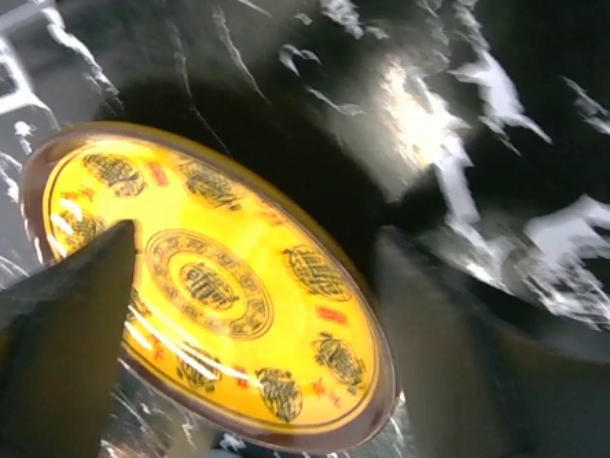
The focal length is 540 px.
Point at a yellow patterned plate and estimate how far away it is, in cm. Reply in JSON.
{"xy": [250, 325], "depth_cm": 19.1}
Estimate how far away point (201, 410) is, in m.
0.225
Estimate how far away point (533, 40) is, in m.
0.103
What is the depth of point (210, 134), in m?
0.160
